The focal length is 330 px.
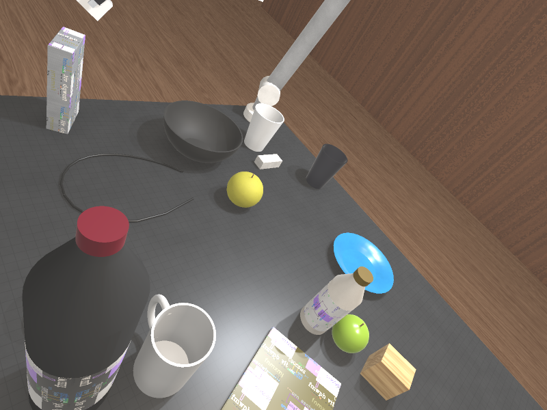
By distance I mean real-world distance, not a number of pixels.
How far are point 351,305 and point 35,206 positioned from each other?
1.768ft

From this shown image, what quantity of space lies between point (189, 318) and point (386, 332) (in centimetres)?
45.0

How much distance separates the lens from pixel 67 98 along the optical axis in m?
0.615

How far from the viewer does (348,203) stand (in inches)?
38.37

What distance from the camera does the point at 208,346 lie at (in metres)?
0.409

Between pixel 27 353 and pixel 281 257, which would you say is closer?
pixel 27 353

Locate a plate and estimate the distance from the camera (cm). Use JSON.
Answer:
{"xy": [364, 255], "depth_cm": 83.0}

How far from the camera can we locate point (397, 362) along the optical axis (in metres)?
0.573

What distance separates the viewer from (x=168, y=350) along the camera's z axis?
473 millimetres

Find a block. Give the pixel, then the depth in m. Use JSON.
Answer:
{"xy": [388, 372], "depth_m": 0.557}

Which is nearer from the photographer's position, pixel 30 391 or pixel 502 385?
pixel 30 391

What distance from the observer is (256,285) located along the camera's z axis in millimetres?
625

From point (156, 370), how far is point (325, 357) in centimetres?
31.8

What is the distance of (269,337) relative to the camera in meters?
0.551

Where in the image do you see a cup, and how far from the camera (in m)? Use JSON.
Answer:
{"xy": [262, 126], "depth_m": 0.875}

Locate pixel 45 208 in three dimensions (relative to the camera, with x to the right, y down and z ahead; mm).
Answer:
(-374, 5, 539)

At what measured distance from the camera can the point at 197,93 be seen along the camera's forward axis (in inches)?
99.34

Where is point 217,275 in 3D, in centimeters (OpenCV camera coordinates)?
(-10.3, 12.9, 59.9)

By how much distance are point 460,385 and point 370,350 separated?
22.4 centimetres

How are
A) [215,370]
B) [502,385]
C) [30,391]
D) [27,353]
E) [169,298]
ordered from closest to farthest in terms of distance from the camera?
[27,353] < [30,391] < [215,370] < [169,298] < [502,385]
